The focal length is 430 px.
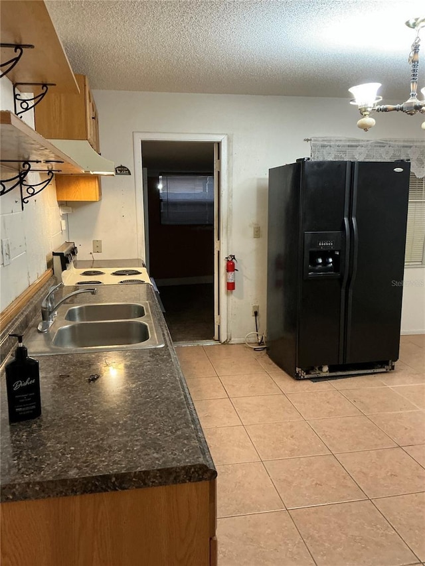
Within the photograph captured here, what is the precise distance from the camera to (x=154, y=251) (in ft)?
24.7

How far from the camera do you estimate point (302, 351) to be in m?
3.44

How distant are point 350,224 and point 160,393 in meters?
2.59

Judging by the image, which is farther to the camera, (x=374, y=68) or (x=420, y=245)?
(x=420, y=245)

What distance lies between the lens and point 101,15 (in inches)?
88.4

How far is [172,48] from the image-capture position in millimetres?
2721

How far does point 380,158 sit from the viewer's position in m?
4.24

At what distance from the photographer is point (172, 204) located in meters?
7.48

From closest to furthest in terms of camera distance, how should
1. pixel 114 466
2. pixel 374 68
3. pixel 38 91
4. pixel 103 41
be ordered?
pixel 114 466 < pixel 38 91 < pixel 103 41 < pixel 374 68

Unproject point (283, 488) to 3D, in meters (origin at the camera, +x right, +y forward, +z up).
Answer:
(0.36, 2.14, -1.03)

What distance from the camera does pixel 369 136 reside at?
4.20 meters

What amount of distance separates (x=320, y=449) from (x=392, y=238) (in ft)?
6.11

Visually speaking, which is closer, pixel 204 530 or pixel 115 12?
pixel 204 530

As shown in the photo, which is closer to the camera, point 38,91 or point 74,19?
point 38,91

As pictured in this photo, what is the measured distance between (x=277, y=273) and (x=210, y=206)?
4.15m

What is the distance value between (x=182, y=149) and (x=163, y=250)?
8.79ft

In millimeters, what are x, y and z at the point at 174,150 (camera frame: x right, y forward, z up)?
(-466, 5312, 1643)

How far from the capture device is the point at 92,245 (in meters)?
3.94

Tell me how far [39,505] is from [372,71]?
354 centimetres

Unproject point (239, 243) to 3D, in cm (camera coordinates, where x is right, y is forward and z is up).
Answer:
(26, 418, 39)

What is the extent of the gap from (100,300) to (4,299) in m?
0.71

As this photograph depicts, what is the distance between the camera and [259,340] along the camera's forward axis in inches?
171

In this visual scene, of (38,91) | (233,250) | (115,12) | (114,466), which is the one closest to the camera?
(114,466)
